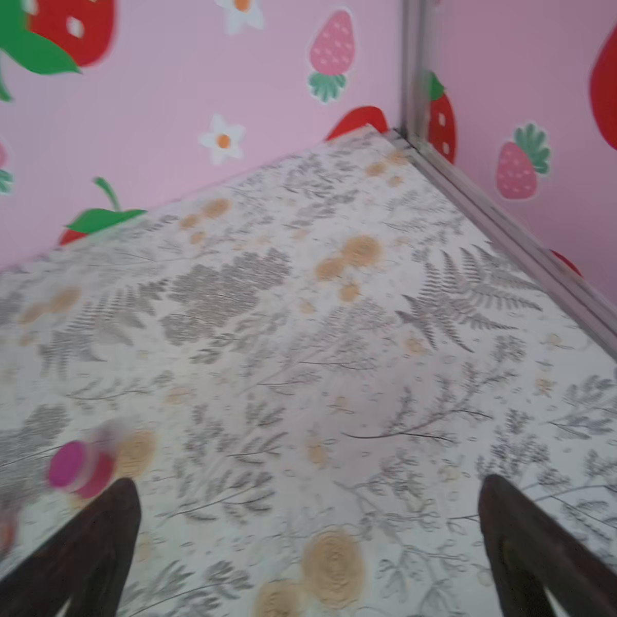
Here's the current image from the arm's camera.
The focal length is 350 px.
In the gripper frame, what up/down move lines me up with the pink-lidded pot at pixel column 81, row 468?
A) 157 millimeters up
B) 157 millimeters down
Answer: B
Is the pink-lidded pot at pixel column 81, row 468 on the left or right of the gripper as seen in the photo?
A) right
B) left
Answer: B
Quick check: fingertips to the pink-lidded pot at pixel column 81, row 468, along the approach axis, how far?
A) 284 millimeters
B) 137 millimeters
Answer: B
